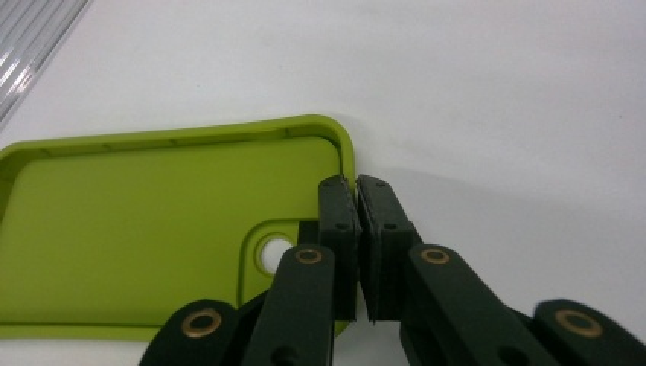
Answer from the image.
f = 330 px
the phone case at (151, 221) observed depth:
12 cm
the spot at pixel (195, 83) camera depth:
15 cm
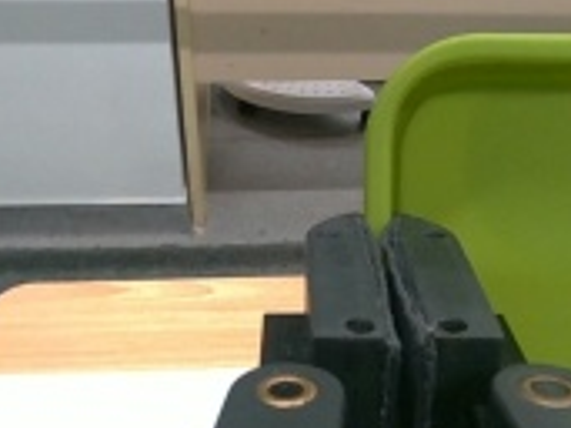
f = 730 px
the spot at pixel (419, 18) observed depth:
137 cm
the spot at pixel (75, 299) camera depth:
43 cm
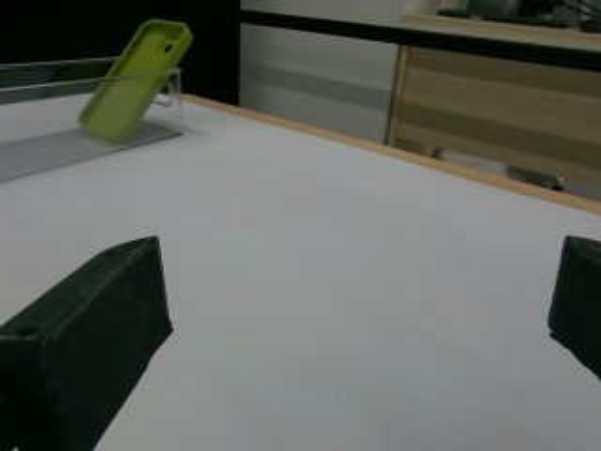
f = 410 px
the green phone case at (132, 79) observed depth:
41 cm
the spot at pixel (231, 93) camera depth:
164 cm
